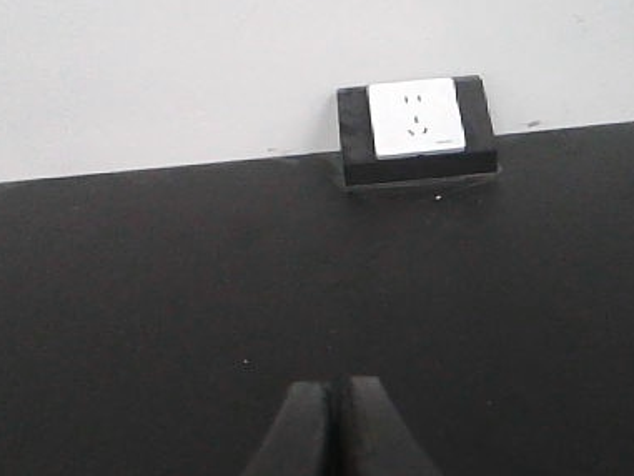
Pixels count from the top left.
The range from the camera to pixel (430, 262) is 25.2 inches.
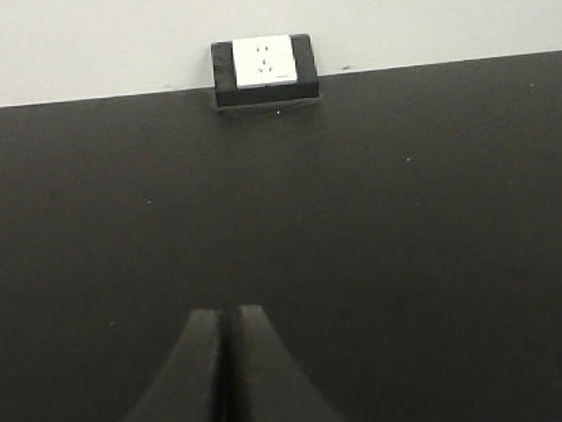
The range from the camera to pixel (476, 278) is 22.2 inches.
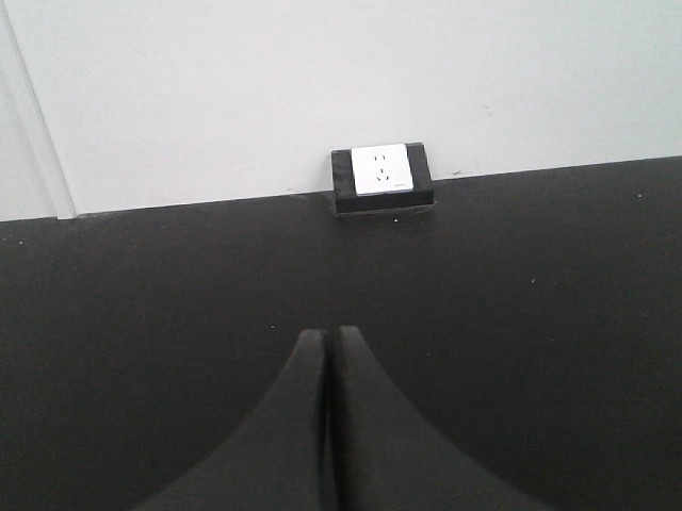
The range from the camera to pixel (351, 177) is 30.5 inches.
